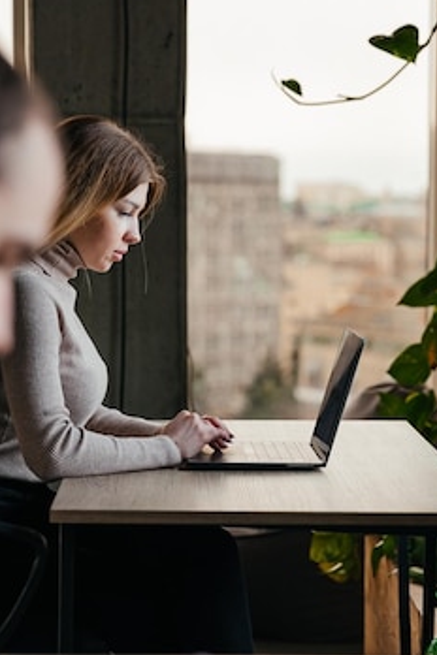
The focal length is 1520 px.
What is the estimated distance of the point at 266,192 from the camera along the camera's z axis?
4.80m

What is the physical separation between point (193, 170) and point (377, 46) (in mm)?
1167

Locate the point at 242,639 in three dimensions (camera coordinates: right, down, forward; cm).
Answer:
(5, 60, 291)

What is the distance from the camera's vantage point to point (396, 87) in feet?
15.6

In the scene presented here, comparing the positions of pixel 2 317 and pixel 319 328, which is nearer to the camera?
pixel 2 317

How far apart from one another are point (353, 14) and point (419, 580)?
186cm

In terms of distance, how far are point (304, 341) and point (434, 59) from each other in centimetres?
97

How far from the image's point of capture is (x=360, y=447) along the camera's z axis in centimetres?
314

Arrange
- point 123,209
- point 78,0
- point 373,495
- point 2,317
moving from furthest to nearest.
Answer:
point 78,0 > point 123,209 > point 373,495 > point 2,317

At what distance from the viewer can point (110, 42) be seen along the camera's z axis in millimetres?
4208

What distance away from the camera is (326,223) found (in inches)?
190

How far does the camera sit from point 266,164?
478cm

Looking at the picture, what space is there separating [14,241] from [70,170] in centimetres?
205

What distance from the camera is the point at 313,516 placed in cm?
243

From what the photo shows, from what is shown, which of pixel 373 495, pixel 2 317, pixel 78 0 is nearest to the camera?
pixel 2 317

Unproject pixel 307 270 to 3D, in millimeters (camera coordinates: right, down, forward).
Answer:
(285, -183, 4833)

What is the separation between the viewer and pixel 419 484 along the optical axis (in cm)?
268

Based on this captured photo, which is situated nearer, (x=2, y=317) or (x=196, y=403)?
(x=2, y=317)

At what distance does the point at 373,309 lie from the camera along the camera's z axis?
15.8 ft

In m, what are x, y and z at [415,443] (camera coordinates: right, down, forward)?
(0.41, 0.24, 3.20)

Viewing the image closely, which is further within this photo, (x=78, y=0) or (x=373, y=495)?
(x=78, y=0)

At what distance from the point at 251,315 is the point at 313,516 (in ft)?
7.83

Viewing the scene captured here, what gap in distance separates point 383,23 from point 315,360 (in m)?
1.07
